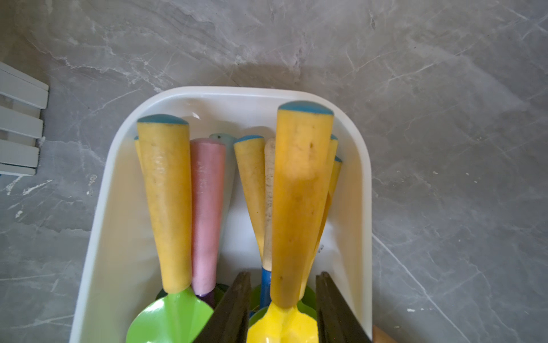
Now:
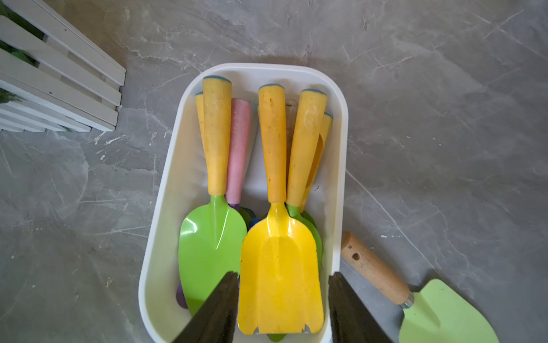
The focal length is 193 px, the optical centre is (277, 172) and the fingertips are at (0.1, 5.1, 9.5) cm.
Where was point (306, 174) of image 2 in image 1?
[310, 251]
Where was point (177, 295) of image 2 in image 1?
out of view
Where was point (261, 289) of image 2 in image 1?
out of view
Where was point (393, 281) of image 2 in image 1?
out of view
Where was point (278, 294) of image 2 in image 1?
out of view
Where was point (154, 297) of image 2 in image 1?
out of view
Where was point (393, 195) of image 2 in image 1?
[420, 252]
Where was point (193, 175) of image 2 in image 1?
[142, 249]
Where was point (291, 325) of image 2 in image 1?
out of view
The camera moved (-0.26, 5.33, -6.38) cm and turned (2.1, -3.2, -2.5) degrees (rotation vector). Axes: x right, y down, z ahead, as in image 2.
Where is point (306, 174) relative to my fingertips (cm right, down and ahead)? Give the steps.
Match in image 1: (310, 251)
Lens distortion: small
Corrected for the turn = (310, 251) rotated by (-2.1, 3.2, 2.5) degrees = (318, 262)
Disparity in y = 262 − 174 = 88 px
Pixels from centre = 262 − 172 = 90 px
Depth = (focal length × move down − pixels from centre × move ahead) ÷ disparity = (193 × 5.33 − 90 × (-6.38)) ÷ 88 = (1028.69 − (-574.2)) ÷ 88 = 1602.89 ÷ 88 = 18.2 cm
Right of the camera = (x − centre x) × depth ÷ focal length = (306 − 277) × 18.2 ÷ 193 = 2.7 cm
Down from the camera = (y − centre y) × depth ÷ focal length = (174 − 172) × 18.2 ÷ 193 = 0.2 cm
From the fingertips = (right, down, depth) − fingertips = (2.7, 0.2, 18.2) − (0.1, 5.1, 9.5) = (2.6, -4.9, 8.7) cm
Between the fingers? no
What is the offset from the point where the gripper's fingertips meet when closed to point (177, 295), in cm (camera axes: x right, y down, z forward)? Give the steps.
Match in image 1: out of view, so can't triangulate
Depth by eye ≈ 19.1 cm
Right of the camera ≈ -10.0 cm
Down from the camera ≈ 11.4 cm
From the fingertips = (right, down, depth) − fingertips = (-10.0, 11.4, 19.1) − (0.1, 5.1, 9.5) = (-10.1, 6.3, 9.6) cm
Between the fingers? no
